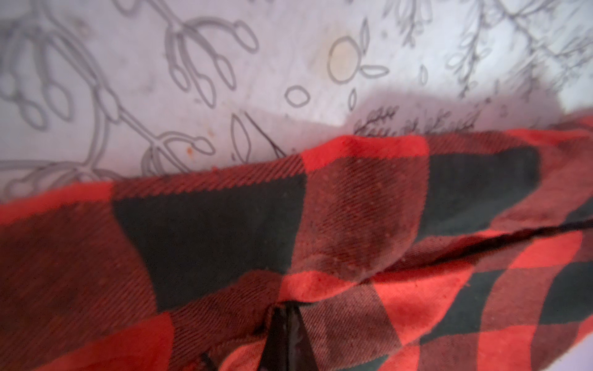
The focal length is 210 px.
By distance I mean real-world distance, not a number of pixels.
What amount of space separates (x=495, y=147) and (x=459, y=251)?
4.2cm

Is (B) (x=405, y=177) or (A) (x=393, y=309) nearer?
(B) (x=405, y=177)

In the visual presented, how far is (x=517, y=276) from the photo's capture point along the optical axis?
0.304 feet

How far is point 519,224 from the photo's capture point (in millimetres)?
78

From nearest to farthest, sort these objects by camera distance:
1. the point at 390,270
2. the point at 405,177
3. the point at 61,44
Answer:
the point at 61,44, the point at 405,177, the point at 390,270

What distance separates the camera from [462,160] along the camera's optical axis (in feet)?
0.21

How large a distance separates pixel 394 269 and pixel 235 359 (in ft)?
0.24

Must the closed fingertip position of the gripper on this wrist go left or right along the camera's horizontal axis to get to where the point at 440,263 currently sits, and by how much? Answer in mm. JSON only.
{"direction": "right", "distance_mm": 66}

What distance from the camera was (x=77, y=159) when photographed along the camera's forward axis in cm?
4.3

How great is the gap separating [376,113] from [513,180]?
5.1 centimetres

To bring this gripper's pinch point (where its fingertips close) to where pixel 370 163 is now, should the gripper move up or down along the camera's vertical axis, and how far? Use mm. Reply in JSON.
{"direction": "up", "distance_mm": 59}

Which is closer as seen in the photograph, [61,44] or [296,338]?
[61,44]

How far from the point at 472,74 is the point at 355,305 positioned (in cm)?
8.8

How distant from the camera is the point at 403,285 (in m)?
0.09

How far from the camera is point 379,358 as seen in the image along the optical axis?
95mm

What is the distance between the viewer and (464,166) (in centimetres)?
6.5

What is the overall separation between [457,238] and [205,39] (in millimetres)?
102

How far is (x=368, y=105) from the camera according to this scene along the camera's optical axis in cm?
5.9

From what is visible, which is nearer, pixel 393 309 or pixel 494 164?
pixel 494 164

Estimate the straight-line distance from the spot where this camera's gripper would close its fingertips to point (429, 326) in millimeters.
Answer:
66

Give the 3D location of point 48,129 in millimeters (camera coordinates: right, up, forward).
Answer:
(-46, 11, 39)

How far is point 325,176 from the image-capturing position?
6.1 centimetres

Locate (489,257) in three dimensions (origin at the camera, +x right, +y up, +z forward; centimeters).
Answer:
(8.5, -2.5, 8.7)

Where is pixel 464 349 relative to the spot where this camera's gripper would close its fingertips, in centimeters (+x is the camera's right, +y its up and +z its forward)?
(9.3, -2.6, 1.5)

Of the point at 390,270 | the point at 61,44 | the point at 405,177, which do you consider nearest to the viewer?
the point at 61,44

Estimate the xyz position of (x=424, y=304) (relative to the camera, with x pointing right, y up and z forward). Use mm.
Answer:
(60, -47, 92)

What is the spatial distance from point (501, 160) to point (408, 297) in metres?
0.06
